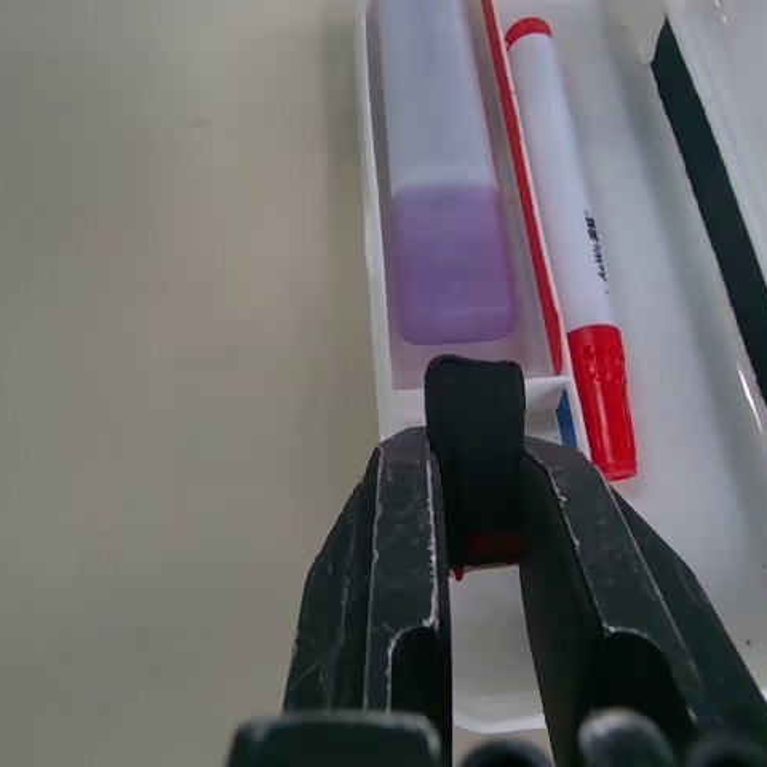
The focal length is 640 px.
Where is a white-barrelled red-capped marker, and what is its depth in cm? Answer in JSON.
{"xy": [577, 267], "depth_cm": 13.8}
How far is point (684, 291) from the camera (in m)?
0.147
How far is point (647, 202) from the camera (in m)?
0.157
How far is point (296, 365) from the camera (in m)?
0.141
